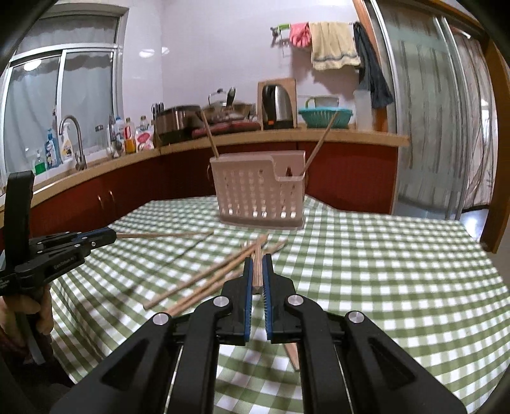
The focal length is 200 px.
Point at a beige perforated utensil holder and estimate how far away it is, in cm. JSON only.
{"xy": [255, 193], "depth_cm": 37.0}
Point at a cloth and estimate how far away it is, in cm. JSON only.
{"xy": [372, 81], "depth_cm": 74.8}
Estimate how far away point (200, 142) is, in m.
0.798
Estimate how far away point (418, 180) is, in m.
1.124
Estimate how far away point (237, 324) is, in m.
0.066
